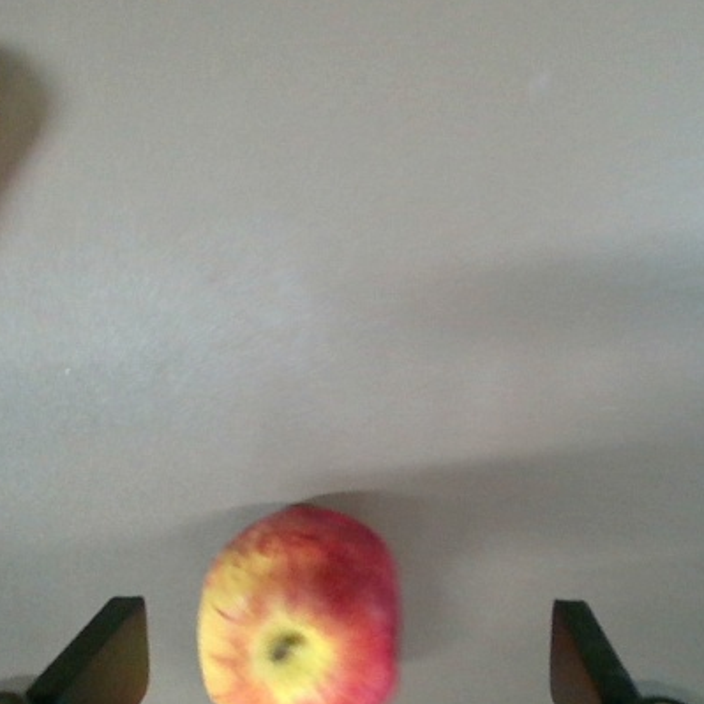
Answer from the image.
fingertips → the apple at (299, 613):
0.048 m
